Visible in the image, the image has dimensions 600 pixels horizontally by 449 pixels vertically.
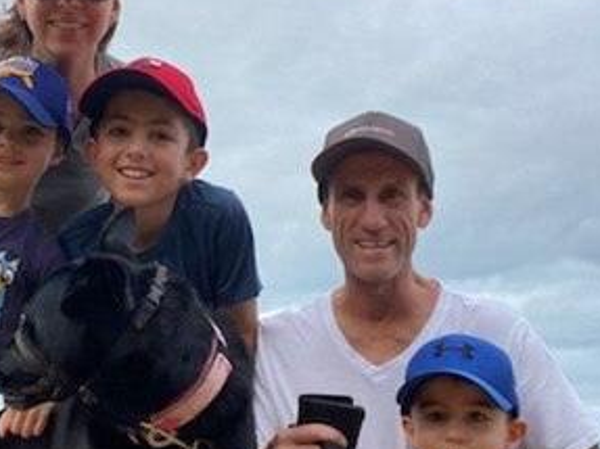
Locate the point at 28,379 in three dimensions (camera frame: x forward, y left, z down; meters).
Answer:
(3.08, 0.75, 0.43)

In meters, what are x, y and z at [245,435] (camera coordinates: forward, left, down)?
(3.41, 0.16, 0.64)

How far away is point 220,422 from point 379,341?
859 mm

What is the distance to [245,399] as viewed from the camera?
3.44 meters

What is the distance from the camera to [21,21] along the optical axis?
14.6 feet

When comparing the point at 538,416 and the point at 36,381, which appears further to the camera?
the point at 538,416

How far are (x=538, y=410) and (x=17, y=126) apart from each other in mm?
1973

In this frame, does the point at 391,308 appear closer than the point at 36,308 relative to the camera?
No

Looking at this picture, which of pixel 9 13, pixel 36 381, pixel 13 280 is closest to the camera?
pixel 36 381

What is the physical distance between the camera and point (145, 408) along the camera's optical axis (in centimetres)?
314

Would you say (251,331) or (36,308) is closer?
(36,308)

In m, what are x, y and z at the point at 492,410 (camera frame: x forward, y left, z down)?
(3.40, -0.58, 0.56)

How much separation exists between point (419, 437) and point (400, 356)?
1.63 feet

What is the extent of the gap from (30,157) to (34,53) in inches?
30.0

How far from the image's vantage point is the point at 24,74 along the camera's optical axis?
3673mm

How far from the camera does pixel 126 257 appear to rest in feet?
10.5

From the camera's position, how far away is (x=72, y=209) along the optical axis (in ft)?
14.3

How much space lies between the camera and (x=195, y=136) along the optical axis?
12.6ft

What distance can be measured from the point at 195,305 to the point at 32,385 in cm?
52

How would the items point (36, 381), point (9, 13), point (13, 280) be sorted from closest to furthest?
1. point (36, 381)
2. point (13, 280)
3. point (9, 13)

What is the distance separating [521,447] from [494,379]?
1.85 feet

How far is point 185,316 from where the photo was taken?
3.19 meters

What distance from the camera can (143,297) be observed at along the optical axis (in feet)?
10.1
